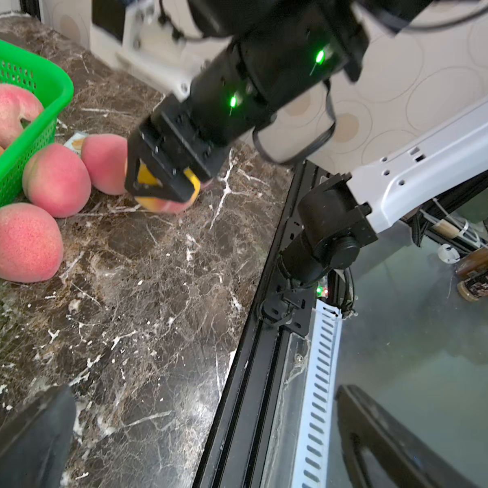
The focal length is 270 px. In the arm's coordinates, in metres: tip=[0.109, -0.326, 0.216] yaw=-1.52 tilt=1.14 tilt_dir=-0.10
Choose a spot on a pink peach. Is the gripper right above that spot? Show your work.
Pink peach: pixel (55, 178)
Spot straight below the gripper: (134, 439)
Offset right in the picture ≈ -0.127 m
Offset up in the picture ≈ 0.222 m
Picture right, in the arm's axes = (cos(yaw), sin(yaw)) = (cos(-1.52), sin(-1.52)) = (0.051, -0.999)
Picture up, in the arm's axes = (-sin(yaw), cos(yaw)) = (0.999, 0.051)
Move = offset right · picture right + offset up · picture up = -0.127 · (0.051, -0.999) + 0.222 · (0.999, 0.051) = (0.215, 0.138) m
Goal = tip + move = (0.109, -0.326) + (0.215, 0.138) = (0.324, -0.188) m
Length of the move = √(0.215² + 0.138²) = 0.255 m
Lined up (within 0.02 m)? 0.255 ≥ 0.02, so no
